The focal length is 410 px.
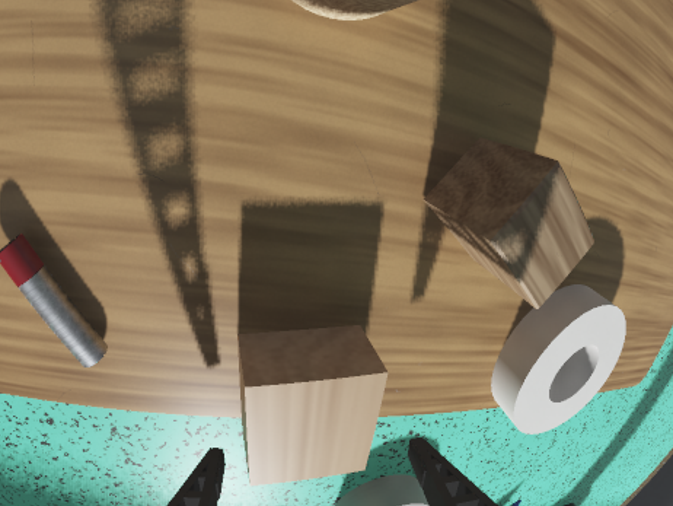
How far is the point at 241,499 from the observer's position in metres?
0.16

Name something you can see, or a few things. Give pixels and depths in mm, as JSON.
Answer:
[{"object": "block", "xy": [308, 403], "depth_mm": 109}, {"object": "battery", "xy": [51, 301], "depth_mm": 93}]

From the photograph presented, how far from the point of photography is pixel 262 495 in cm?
16.2

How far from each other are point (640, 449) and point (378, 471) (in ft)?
1.14

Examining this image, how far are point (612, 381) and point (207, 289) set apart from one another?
24.9cm

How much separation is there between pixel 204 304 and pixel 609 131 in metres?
0.17

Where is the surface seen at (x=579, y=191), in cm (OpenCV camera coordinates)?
(9.7, -2.5, 14.3)

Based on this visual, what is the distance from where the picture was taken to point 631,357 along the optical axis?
0.21 m

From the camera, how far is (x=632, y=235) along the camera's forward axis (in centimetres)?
16.5

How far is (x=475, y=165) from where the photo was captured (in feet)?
0.37

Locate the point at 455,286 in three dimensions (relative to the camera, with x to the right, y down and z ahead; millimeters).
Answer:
(42, 11, 141)

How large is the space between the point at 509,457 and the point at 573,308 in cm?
11.7

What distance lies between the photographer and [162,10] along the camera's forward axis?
0.08 metres

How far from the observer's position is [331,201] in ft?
0.38

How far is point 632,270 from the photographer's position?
175 mm
